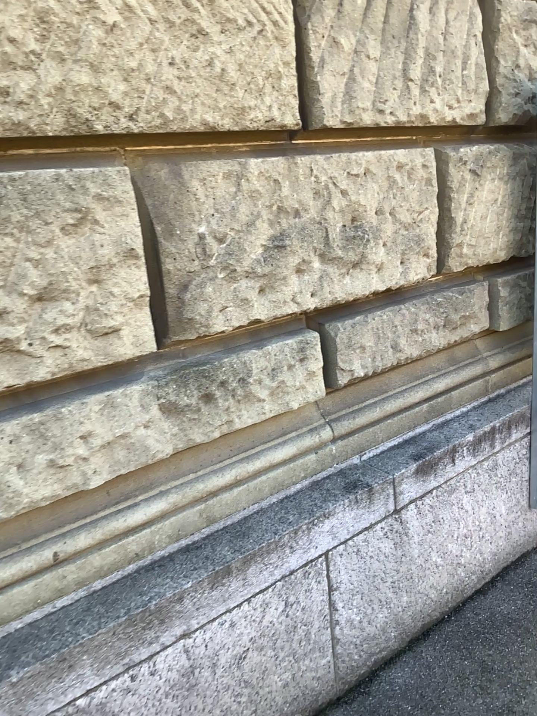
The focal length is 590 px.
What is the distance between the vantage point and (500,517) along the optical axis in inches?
94.0

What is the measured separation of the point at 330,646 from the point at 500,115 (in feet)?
6.36

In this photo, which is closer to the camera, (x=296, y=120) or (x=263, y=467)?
(x=296, y=120)

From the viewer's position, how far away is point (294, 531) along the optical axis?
1.68 m

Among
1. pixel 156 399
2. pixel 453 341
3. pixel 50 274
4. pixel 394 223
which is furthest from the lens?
pixel 453 341

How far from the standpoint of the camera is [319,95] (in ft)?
5.46

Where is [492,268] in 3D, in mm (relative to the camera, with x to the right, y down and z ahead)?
(906, -329, 2389)

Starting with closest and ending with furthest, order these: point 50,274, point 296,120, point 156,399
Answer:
point 50,274
point 156,399
point 296,120

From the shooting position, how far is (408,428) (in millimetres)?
2146

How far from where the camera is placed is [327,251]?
175 cm

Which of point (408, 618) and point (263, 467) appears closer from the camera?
point (263, 467)

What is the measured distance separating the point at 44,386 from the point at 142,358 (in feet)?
0.84

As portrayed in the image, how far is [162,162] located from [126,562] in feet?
3.30

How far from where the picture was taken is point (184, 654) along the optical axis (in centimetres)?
148

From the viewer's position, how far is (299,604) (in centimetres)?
172

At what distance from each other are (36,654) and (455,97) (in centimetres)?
203

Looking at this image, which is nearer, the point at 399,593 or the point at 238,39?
the point at 238,39

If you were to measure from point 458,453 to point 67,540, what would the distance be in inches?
53.8

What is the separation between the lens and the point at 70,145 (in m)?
1.32

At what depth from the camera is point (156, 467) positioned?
1582 millimetres

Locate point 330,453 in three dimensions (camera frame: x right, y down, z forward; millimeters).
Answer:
(203, 333, 1920)

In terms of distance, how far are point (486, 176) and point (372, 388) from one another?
91cm

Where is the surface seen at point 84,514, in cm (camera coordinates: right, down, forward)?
(-44, 40, 144)
